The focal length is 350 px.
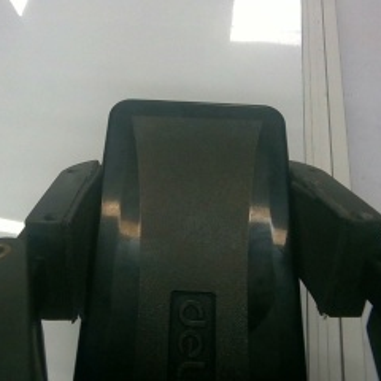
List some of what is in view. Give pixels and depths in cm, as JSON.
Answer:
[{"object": "black eraser", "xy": [196, 239], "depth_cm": 7.5}]

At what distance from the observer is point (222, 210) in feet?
0.257

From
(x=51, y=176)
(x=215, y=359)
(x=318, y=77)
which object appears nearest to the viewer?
(x=215, y=359)

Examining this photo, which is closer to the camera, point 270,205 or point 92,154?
point 270,205

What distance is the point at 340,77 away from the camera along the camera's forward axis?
16.7 cm

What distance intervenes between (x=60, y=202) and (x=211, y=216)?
0.108 ft

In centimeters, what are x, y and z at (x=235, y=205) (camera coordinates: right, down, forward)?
(1.0, 0.3, 7.9)

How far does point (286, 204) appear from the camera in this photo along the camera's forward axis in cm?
8.2

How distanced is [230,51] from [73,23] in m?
0.089

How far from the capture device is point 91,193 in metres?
0.081

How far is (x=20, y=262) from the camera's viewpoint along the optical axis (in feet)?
0.201

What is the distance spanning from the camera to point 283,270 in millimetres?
76

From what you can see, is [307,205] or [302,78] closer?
[307,205]

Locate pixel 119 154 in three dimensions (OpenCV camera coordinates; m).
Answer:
(-0.017, -0.009, 0.083)

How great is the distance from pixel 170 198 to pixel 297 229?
3.2cm

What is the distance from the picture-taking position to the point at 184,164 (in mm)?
82

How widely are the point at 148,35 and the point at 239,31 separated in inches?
1.89

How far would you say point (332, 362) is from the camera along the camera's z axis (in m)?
0.115
